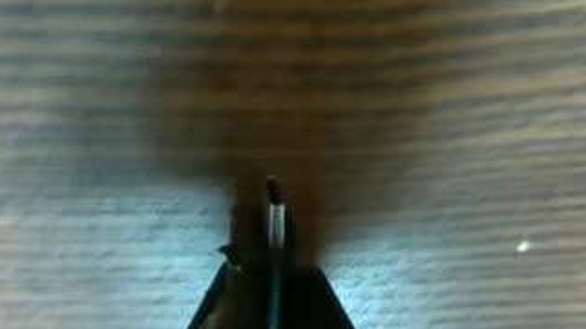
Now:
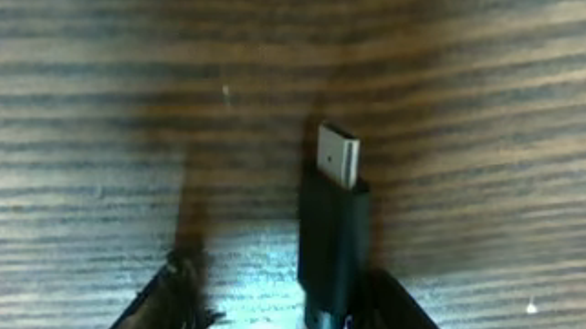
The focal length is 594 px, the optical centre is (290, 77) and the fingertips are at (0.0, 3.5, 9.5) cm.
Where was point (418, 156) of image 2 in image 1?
[417, 83]
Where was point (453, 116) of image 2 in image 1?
[455, 41]
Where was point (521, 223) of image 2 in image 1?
[518, 158]
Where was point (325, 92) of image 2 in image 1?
[323, 12]
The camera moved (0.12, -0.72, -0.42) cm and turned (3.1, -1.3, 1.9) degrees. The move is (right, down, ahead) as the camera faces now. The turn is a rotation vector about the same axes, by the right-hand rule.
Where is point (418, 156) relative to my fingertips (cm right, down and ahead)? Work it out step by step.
Same point in image 1: (417, 83)
Lens distortion: small
Corrected for the turn = (417, 83) rotated by (-3.1, 1.3, -1.9) degrees = (432, 111)
Shift in y = 111 - 156 = -45 px
Pixels from centre = 111 - 77 = 34 px
Depth = (focal length * move down - pixels from centre * move ahead) / shift = (594 * (-0.72) - 34 * (-0.42)) / (-45) = (-427.68 - (-14.28)) / (-45) = -413.4 / (-45) = 9.2 cm
Right of the camera = (x - centre x) * depth / focal length = (418 - 290) * 9.2 / 594 = 2.0 cm
Down from the camera = (y - centre y) * depth / focal length = (156 - 77) * 9.2 / 594 = 1.2 cm
Offset = (right, down, depth) - fingertips = (2.0, 1.2, 9.2) - (0.0, 3.5, 9.5) = (2.0, -2.3, -0.3) cm
Between the fingers? no
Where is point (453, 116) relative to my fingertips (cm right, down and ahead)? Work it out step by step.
Same point in image 1: (455, 41)
Lens distortion: small
Corrected for the turn = (455, 41) rotated by (-3.1, 1.3, -1.9) degrees = (468, 67)
Shift in y = 67 - 116 = -49 px
Pixels from centre = 67 - 77 = -10 px
Depth = (focal length * move down - pixels from centre * move ahead) / shift = (594 * (-0.72) - (-10) * (-0.42)) / (-49) = (-427.68 - 4.2) / (-49) = -431.88 / (-49) = 8.8 cm
Right of the camera = (x - centre x) * depth / focal length = (453 - 290) * 8.8 / 594 = 2.4 cm
Down from the camera = (y - centre y) * depth / focal length = (116 - 77) * 8.8 / 594 = 0.6 cm
Offset = (right, down, depth) - fingertips = (2.4, 0.6, 8.8) - (0.0, 3.5, 9.5) = (2.4, -2.9, -0.7) cm
Between the fingers? no
